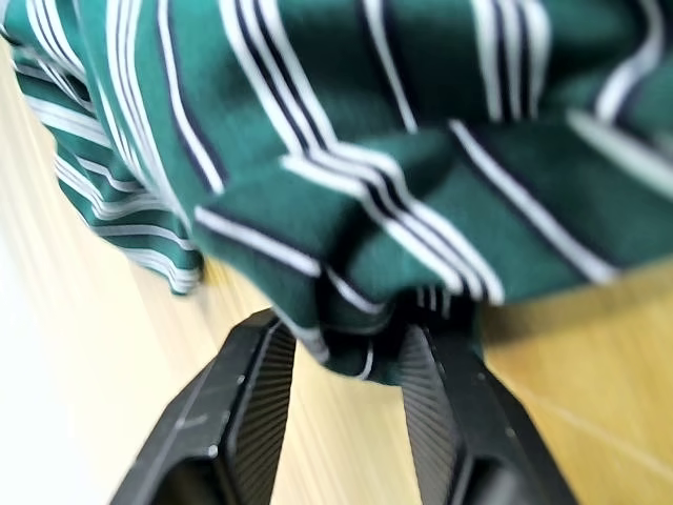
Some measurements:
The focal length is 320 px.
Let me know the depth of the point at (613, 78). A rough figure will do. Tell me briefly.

Roughly 6cm from the viewpoint.

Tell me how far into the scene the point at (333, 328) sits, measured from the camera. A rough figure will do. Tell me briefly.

Around 7cm.

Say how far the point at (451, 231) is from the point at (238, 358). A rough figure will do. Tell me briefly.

Approximately 5cm.

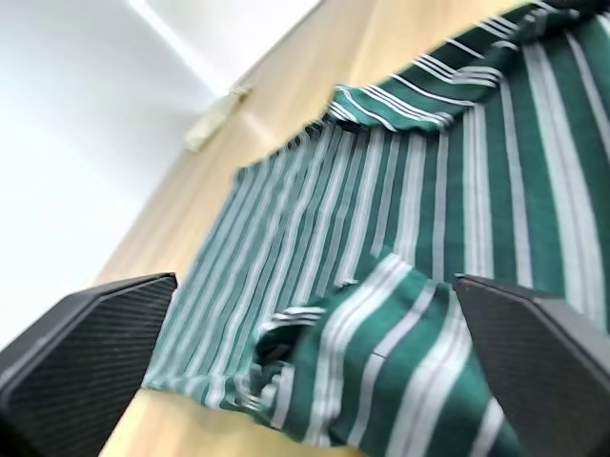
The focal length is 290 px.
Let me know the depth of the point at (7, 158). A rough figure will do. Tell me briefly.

Roughly 60cm from the viewpoint.

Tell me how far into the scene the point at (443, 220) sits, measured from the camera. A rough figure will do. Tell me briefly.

Around 17cm.

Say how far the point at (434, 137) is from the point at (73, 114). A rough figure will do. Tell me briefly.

Approximately 86cm.

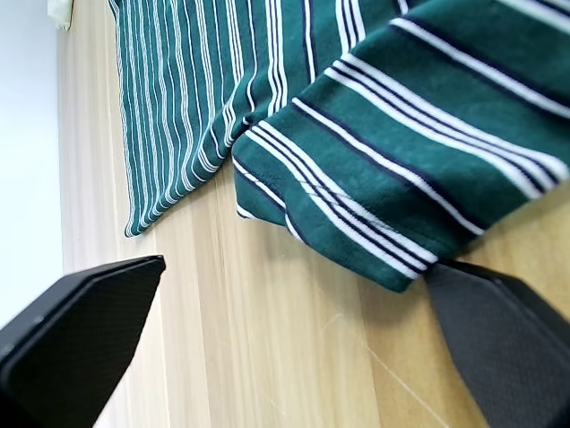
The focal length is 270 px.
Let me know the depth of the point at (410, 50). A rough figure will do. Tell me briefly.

Roughly 9cm from the viewpoint.

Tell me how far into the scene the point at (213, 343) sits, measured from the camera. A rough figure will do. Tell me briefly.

Around 19cm.

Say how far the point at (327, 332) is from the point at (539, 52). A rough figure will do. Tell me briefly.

Approximately 12cm.

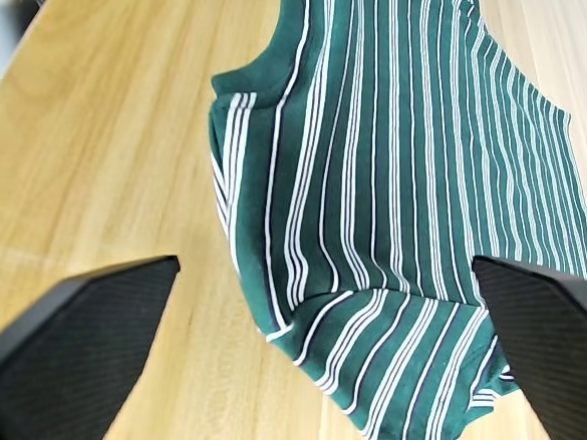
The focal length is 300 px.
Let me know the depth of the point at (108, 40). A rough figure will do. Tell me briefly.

Roughly 16cm from the viewpoint.

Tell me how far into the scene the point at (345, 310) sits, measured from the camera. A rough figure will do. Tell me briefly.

Around 17cm.

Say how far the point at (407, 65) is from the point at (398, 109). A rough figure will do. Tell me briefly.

Approximately 5cm.

